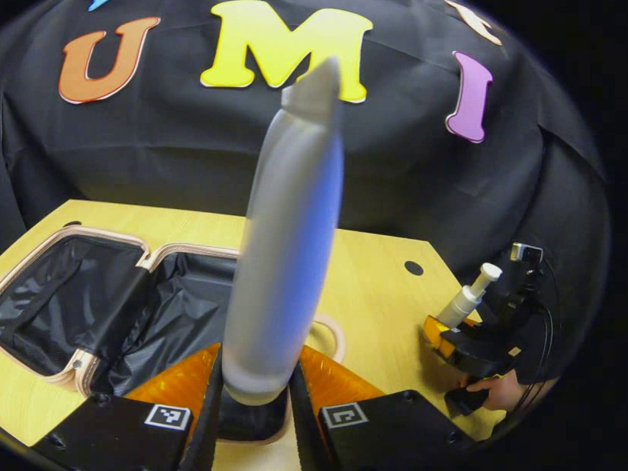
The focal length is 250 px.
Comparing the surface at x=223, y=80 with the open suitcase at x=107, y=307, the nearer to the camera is the open suitcase at x=107, y=307.
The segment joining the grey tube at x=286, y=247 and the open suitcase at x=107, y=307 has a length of 28.2 cm.
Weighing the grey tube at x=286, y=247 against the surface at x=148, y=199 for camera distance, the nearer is the grey tube at x=286, y=247.
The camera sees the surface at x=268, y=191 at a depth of 8.0 cm.
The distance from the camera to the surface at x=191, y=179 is 50.5 cm.
